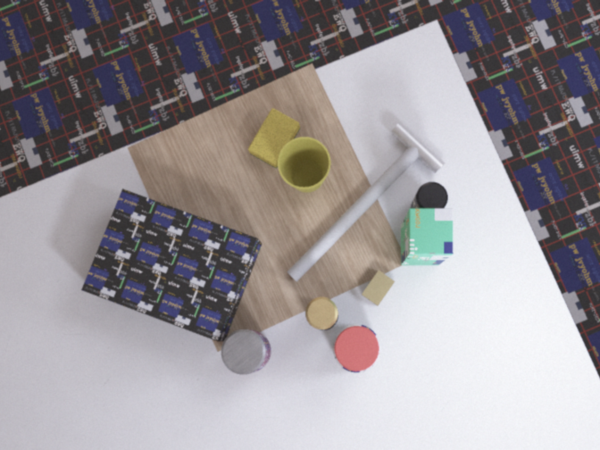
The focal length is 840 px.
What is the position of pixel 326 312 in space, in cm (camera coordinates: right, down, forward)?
(4.3, 14.2, 136.6)

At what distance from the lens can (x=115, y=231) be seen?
1.450 meters

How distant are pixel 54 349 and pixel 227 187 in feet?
1.381

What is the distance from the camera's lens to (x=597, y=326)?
2.338 m

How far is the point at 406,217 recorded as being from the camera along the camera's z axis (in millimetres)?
1368

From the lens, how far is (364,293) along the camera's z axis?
1.479 m

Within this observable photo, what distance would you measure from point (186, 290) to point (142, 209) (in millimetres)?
159

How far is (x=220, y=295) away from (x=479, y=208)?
0.490 meters

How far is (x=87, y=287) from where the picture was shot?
4.723 ft

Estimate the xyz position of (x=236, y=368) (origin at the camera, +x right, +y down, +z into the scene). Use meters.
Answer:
(-0.104, 0.235, 1.386)

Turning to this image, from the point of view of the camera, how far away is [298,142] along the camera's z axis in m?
1.444

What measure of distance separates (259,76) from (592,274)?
3.660 ft

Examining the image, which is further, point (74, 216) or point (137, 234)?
point (74, 216)

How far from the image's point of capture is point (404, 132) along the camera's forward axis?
150.9 centimetres

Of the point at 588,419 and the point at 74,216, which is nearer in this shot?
the point at 588,419

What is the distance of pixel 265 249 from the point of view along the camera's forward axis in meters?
1.521

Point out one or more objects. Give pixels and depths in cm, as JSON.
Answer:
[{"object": "cup", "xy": [304, 163], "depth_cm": 153.4}, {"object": "jar", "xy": [356, 348], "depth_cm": 135.5}, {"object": "sponge", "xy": [273, 137], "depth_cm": 151.0}, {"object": "can", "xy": [430, 196], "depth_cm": 138.4}]
